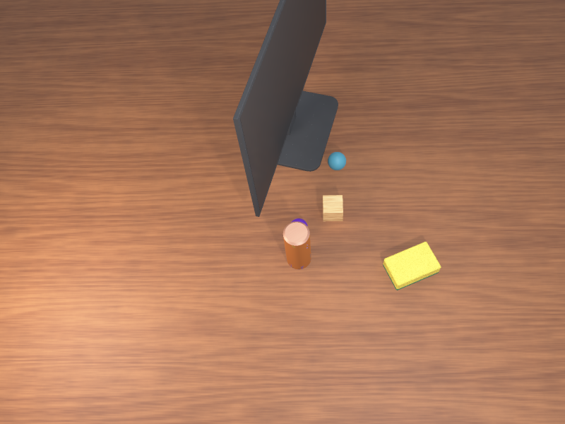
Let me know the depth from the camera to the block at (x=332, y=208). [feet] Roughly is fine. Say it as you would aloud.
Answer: Four feet.
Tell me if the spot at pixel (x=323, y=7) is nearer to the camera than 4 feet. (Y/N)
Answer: N.
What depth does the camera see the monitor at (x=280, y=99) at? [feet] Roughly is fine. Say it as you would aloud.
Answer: Four feet.
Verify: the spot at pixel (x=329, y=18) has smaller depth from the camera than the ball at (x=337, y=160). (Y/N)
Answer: N.
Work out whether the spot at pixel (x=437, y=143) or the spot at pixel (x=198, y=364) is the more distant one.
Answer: The spot at pixel (x=437, y=143).
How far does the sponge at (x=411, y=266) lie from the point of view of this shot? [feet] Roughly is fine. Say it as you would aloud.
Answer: Four feet.
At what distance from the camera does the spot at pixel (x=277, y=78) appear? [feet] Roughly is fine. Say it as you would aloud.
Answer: Four feet.
